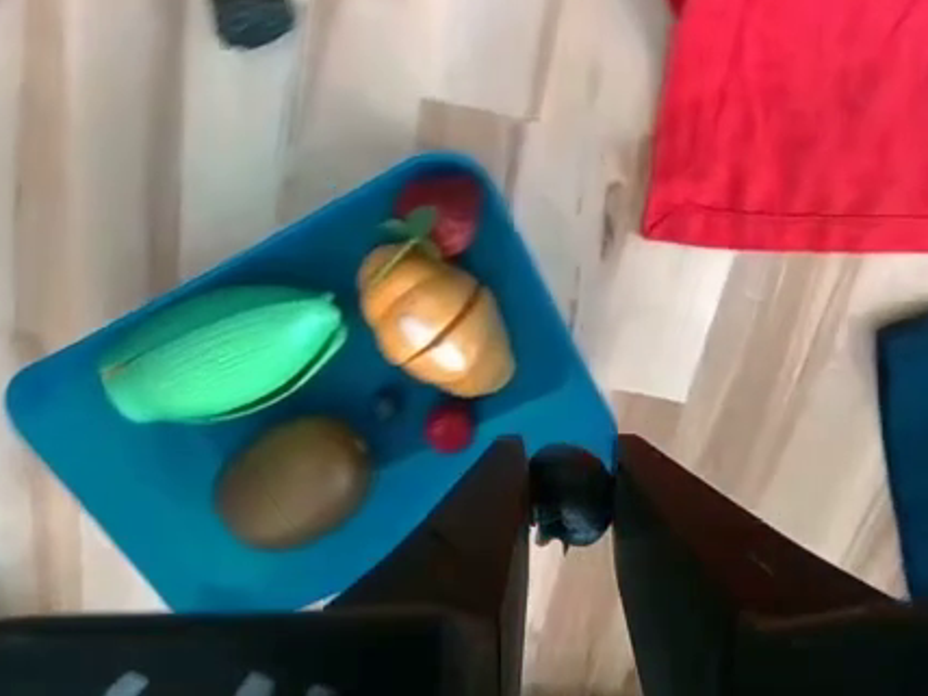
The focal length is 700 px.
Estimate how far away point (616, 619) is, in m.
0.353
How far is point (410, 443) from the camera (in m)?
0.314
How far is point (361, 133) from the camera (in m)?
0.263
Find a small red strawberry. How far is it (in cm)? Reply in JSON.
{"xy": [445, 194], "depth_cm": 25.0}
